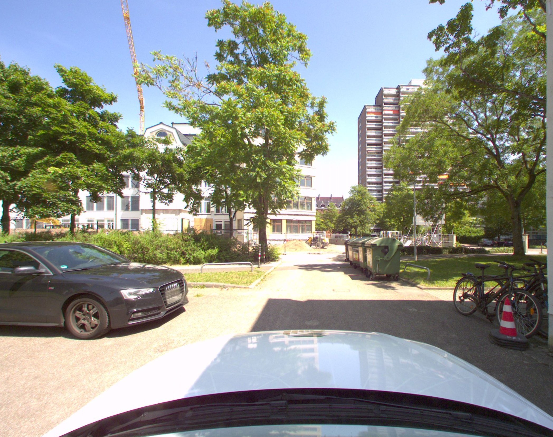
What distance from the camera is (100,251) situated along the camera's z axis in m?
5.49

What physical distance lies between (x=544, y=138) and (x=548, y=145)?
13cm

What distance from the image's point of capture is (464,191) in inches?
679

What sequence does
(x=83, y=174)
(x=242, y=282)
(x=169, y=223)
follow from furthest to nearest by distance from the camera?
(x=169, y=223)
(x=83, y=174)
(x=242, y=282)

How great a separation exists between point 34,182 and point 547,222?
1719 centimetres

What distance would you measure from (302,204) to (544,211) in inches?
1895

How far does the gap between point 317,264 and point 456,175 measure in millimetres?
10495

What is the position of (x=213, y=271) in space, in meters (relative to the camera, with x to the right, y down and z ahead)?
(-2.60, 2.19, 10.94)

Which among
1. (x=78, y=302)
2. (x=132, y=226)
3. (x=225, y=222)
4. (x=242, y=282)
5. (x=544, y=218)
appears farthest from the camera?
(x=225, y=222)

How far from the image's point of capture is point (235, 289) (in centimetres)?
709

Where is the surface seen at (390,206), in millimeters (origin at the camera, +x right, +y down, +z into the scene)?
(8493, -869, 18375)

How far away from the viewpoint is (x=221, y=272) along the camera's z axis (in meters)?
10.3

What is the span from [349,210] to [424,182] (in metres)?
34.1

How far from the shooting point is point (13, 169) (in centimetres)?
1484

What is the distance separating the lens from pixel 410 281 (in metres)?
7.69

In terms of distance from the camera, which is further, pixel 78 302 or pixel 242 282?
pixel 242 282

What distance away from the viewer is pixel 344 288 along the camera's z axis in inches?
276

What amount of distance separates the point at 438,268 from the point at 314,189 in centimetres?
3749

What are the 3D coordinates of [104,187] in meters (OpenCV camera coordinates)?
(-8.37, -1.46, 13.59)

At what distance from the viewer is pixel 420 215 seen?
70.2 feet

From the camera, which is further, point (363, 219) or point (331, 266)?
point (363, 219)

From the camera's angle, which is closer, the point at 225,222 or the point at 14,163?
the point at 14,163

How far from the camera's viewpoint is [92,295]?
3961mm
